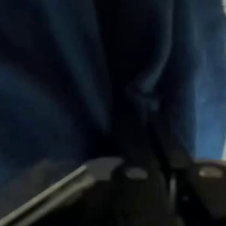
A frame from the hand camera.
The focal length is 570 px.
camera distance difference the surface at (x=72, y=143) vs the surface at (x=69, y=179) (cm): 4
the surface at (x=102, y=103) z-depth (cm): 16
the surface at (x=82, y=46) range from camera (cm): 16
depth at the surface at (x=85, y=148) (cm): 16
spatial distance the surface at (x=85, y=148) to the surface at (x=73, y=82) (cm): 2
